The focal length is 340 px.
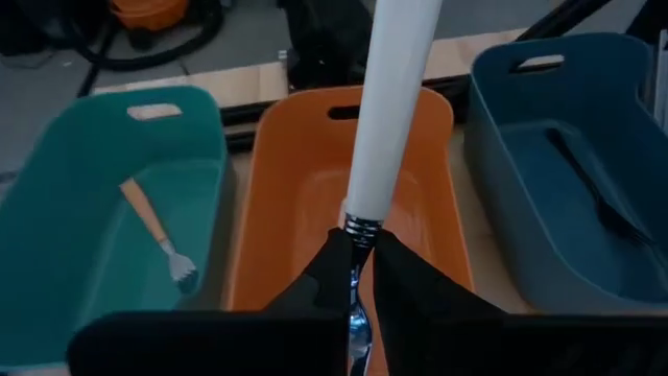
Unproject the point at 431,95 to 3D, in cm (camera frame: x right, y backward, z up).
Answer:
(9.2, -32.6, 9.2)

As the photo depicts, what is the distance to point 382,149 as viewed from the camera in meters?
0.089

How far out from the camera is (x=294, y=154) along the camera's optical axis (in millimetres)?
383

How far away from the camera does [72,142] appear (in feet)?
1.224

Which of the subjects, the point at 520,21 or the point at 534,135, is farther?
the point at 520,21

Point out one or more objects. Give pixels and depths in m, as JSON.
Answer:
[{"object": "white-handled fork", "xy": [391, 109], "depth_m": 0.085}]

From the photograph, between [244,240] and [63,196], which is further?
[63,196]

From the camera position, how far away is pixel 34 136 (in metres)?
1.772

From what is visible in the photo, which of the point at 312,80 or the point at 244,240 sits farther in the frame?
the point at 312,80

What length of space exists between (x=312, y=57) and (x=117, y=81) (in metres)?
2.088

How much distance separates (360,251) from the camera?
10.2 centimetres

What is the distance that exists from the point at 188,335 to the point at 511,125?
1.594 feet

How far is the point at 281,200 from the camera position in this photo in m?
0.362

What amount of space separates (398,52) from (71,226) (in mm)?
425

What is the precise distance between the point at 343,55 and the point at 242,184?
8.02 inches

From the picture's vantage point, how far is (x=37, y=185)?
33.5 centimetres

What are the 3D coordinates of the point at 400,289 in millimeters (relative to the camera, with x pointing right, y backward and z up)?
(14, -74, -22)

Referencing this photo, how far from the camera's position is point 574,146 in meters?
0.418
